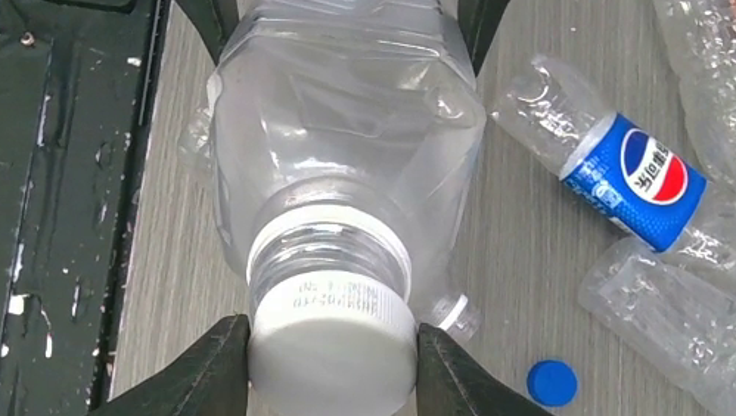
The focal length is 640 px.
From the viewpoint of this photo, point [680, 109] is 18.6 in away.
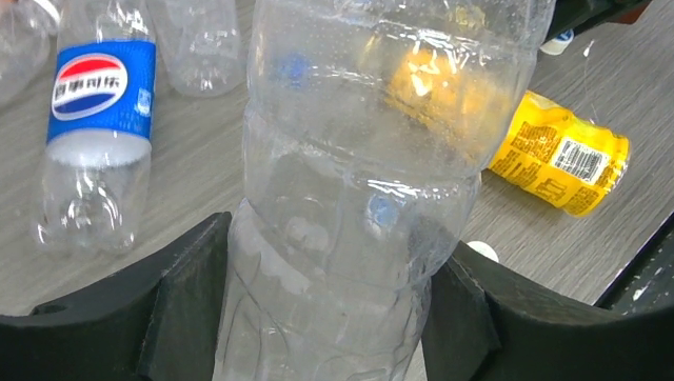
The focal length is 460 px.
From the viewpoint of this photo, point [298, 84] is 3.3 in away.
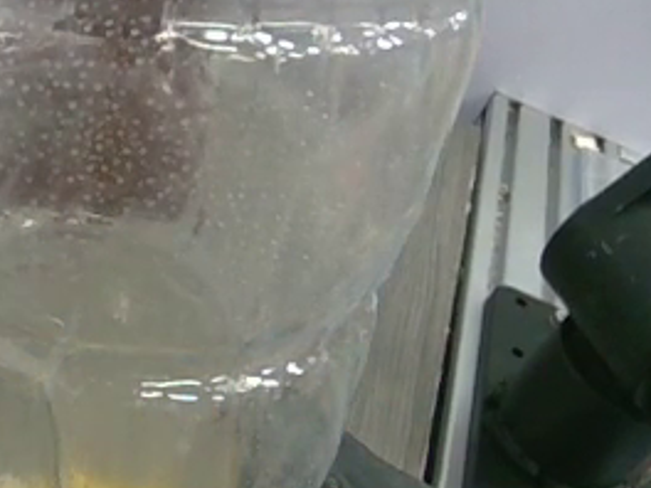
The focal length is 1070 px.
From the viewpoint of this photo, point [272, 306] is 3.2 in away.
